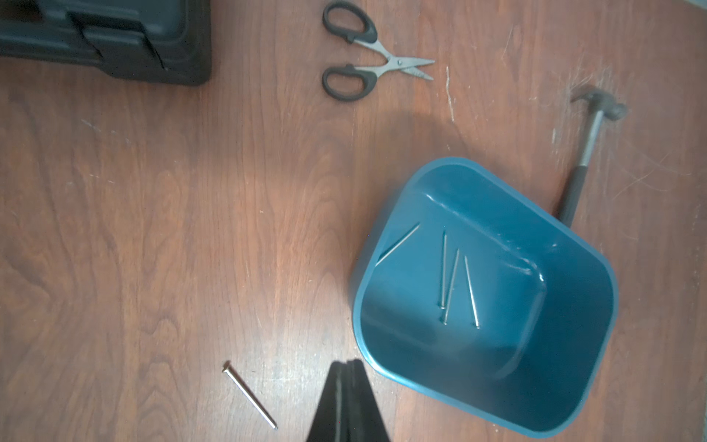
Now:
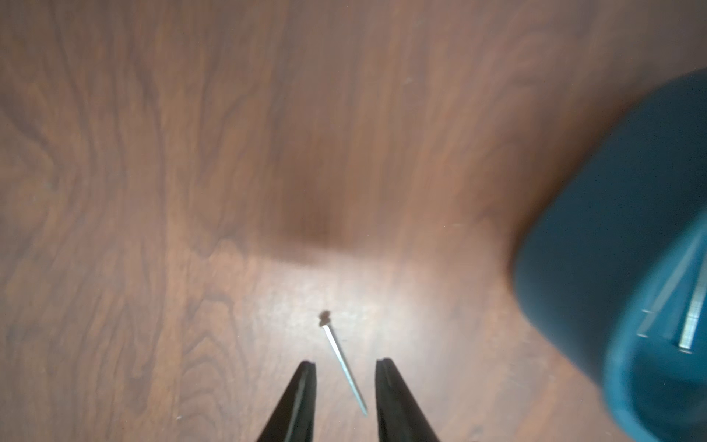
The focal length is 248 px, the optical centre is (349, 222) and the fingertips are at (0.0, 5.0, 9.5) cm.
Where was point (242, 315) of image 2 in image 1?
[179, 368]
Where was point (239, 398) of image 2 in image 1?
[183, 433]
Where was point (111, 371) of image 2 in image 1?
[84, 433]
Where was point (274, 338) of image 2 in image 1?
[204, 380]
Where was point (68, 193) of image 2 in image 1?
[58, 312]
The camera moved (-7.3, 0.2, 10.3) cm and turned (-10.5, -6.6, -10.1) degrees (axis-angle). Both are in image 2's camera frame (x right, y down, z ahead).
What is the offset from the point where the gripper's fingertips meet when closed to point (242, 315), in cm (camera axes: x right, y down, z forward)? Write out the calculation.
Same point in image 1: (179, 368)
Lens distortion: small, but non-square pixels can throw off triangulation
Estimated depth: about 13.7 cm
Right of the camera: about -5.9 cm
Down from the camera: about 4.8 cm
Offset = (right, down, depth) - fingertips = (-5.9, 4.8, 13.7) - (0.0, 5.0, 9.5) = (-5.9, -0.2, 4.2) cm
Is that point where the fingertips would close? no
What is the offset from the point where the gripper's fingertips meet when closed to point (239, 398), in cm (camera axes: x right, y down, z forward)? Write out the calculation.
Same point in image 1: (183, 433)
Lens distortion: small
Without the rotation = (183, 433) rotated by (10.5, 6.6, 10.1) degrees = (212, 331)
Disparity in y = 331 - 398 = -67 px
Pixels from centre = 331 - 222 = 109 px
Depth = (focal length * move down - pixels from centre * move ahead) / disparity = (248 * 0.2 - 109 * 10.3) / (-67) = (49.6 - 1122.7) / (-67) = -1073.1 / (-67) = 16.0 cm
Right of the camera: about -7.1 cm
Down from the camera: about 10.7 cm
Offset = (right, down, depth) - fingertips = (-7.1, 10.7, 16.0) - (0.0, 5.0, 9.5) = (-7.1, 5.7, 6.5) cm
Is that point where the fingertips would close? no
